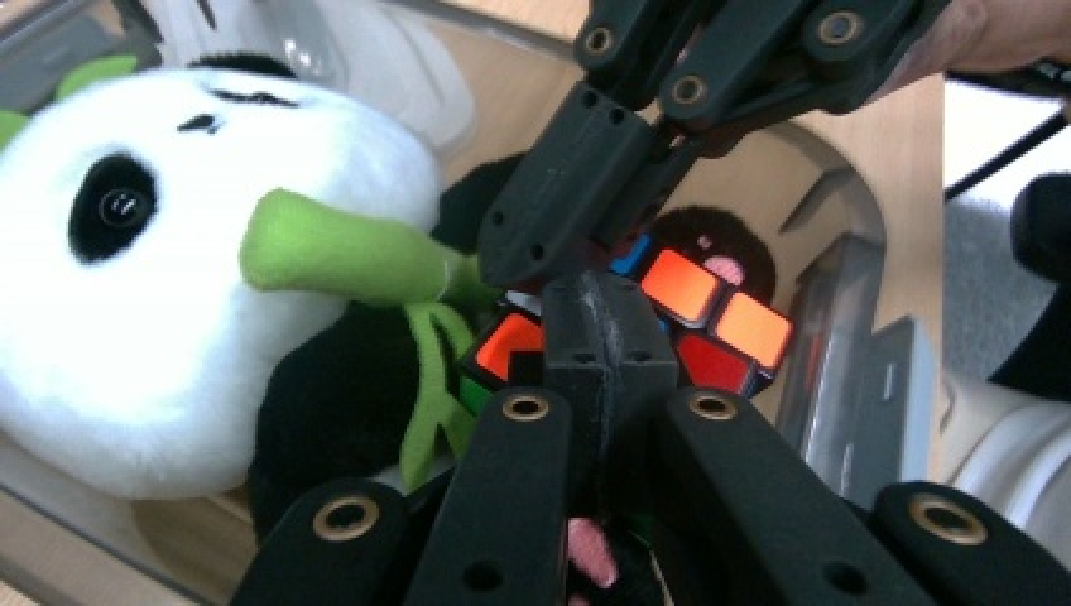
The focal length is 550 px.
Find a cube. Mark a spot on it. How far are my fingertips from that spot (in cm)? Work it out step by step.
Where the fingertips would meet: at (582, 339), depth ~ 11.4 cm
Cube: at (706, 304), depth ~ 11.0 cm
Ahead = object depth - fingertip depth = 11.0 - 11.4 = -0.4 cm
Right of the fingertips ~ 2.5 cm
Down from the fingertips ~ -0.7 cm
Distance = sqrt(ahead**2 + right**2 + down**2) = sqrt((-0.4)**2 + 2.5**2 + (-0.7)**2) = 2.6 cm
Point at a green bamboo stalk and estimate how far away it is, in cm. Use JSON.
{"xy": [342, 258], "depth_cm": 10.2}
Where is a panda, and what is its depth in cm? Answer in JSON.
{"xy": [178, 329], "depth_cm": 12.0}
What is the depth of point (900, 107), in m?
0.35
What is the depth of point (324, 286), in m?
0.10
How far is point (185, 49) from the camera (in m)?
0.19
